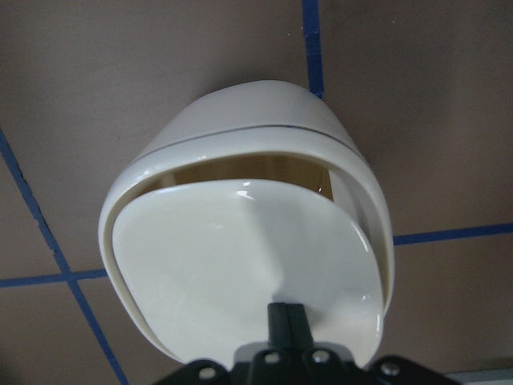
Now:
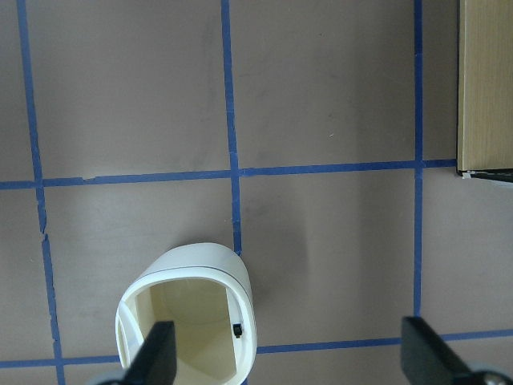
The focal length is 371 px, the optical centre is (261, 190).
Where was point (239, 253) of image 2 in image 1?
[320, 94]
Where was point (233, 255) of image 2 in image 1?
[313, 99]
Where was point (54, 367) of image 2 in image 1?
[65, 283]
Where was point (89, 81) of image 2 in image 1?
out of view
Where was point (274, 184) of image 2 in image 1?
out of view
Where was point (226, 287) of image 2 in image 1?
[336, 171]
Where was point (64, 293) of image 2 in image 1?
[44, 187]
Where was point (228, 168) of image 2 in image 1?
out of view
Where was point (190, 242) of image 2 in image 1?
[229, 84]
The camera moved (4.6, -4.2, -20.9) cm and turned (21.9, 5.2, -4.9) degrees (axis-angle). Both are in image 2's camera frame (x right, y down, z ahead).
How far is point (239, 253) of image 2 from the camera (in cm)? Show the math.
Same point in image 1: (320, 94)
Lens distortion: small
Without the rotation = (320, 94) rotated by (-21.9, -5.2, 4.9) degrees = (286, 242)
Disparity in x = 286 - 239 = 47 px
Pixels from centre = 286 - 261 = 25 px
Depth = (focal length * move right - pixels from centre * move ahead) / disparity = (371 * 4.6 - 25 * (-20.9)) / 47 = (1706.6 - (-522.5)) / 47 = 2229.1 / 47 = 47.4 cm
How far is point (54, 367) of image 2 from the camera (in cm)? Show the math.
Same point in image 1: (65, 283)
Lens distortion: small
Without the rotation = (65, 283) rotated by (-21.9, -5.2, 4.9) degrees = (-41, 446)
Disparity in x = -41 - 54 = -95 px
Pixels from centre = -41 - 261 = -302 px
Depth = (focal length * move right - pixels from centre * move ahead) / disparity = (371 * 4.6 - (-302) * (-20.9)) / (-95) = (1706.6 - 6311.8) / (-95) = -4605.2 / (-95) = 48.5 cm
